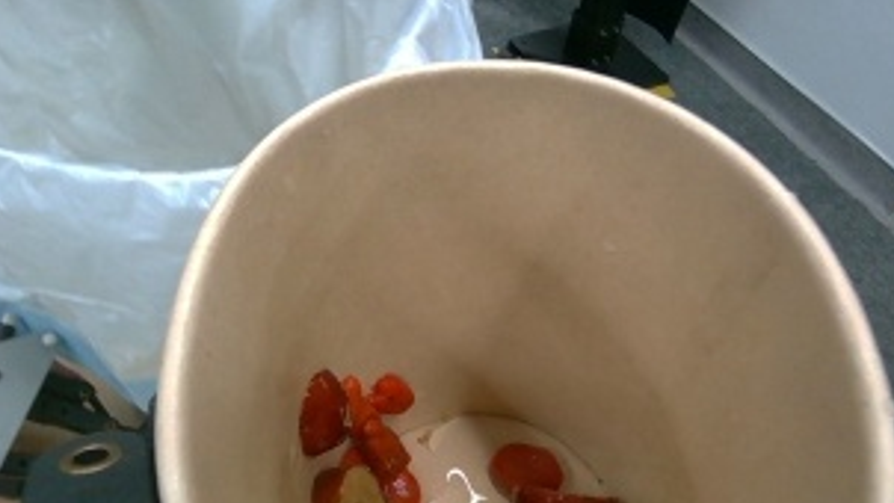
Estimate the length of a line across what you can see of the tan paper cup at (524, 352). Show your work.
Actual span ≈ 7.5 cm
Edge pixels: (167, 350), (878, 355)
Span in the image = √((878 − 167)² + (355 − 350)²) = 711 px
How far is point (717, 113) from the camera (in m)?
1.554
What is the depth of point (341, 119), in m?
0.089
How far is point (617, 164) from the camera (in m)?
0.097
